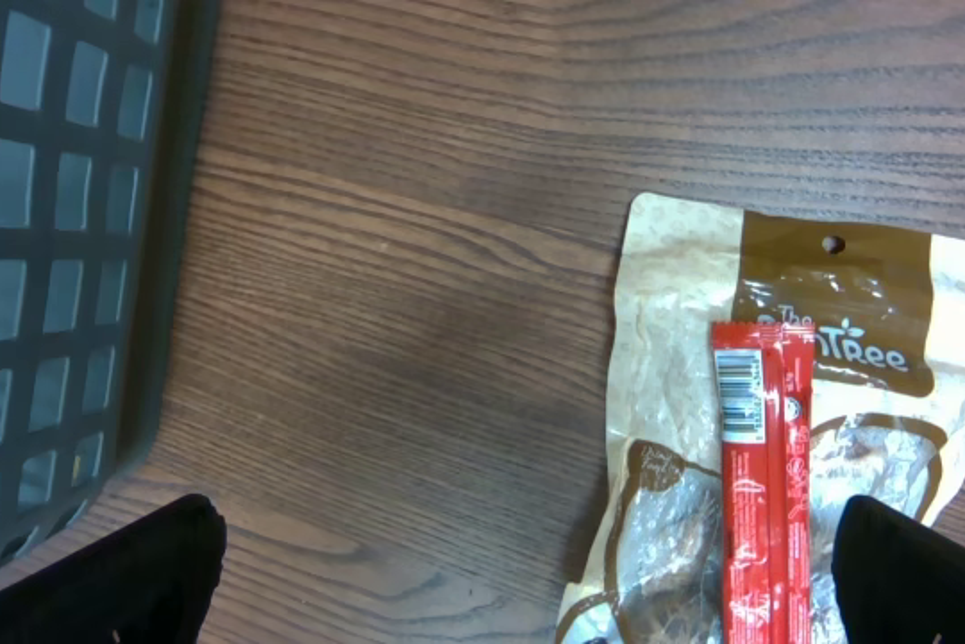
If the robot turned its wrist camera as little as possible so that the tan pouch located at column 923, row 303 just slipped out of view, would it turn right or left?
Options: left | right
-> left
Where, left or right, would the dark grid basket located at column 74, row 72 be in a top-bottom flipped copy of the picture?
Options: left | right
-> left
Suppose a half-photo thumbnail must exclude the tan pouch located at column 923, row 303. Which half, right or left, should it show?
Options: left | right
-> left
